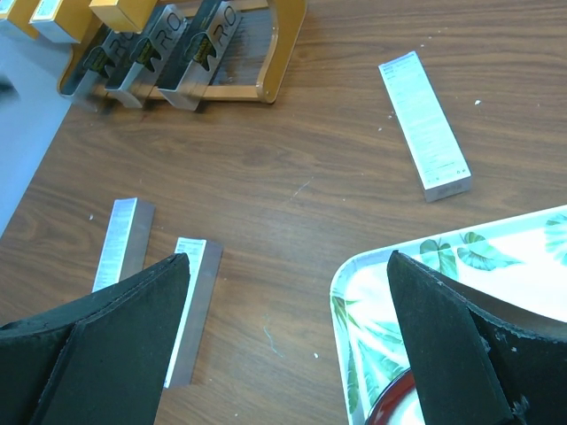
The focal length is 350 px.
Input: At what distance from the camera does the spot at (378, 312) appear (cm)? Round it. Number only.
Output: 35
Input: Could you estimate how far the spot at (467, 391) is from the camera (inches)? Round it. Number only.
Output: 3
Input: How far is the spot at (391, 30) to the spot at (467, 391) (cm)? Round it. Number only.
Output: 49
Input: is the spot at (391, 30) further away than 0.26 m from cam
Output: yes
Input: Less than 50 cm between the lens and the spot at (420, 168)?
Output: yes
